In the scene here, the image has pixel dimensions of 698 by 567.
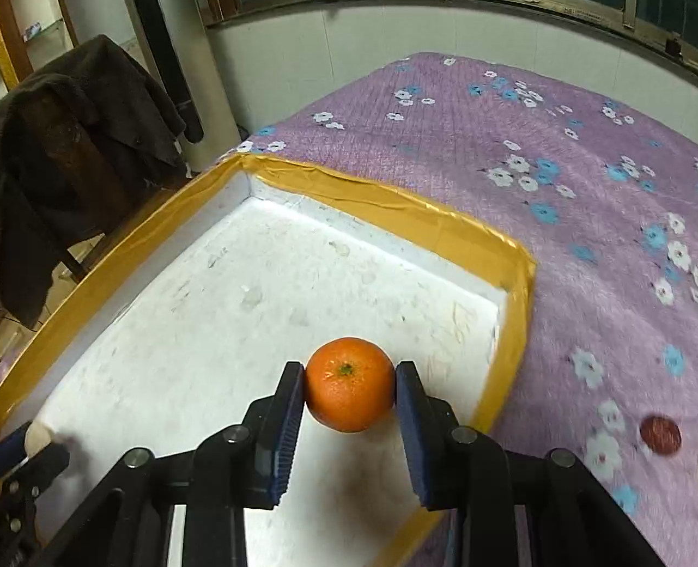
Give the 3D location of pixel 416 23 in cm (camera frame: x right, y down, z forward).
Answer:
(23.8, -92.3, 90.8)

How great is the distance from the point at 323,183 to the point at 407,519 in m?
0.18

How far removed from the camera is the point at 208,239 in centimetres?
22.8

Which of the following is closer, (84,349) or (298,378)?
(298,378)

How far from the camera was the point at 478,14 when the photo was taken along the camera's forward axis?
0.77 meters

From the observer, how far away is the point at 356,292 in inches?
7.26

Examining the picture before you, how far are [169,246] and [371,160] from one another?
6.67 inches

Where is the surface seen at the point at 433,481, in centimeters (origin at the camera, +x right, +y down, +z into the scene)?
(1.8, 4.2, 6.2)

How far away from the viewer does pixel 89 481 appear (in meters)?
0.12

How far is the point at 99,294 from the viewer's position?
0.581 feet

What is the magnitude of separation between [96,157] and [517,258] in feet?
2.92

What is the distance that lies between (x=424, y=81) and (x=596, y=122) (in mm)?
237

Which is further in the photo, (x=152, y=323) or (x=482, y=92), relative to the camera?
(x=482, y=92)

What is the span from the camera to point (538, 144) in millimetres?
264

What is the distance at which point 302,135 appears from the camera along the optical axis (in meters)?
0.29

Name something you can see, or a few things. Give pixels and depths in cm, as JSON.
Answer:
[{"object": "orange", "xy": [349, 384], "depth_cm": 10.0}]

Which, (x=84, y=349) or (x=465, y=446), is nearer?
(x=465, y=446)

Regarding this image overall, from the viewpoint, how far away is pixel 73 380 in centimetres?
16.3
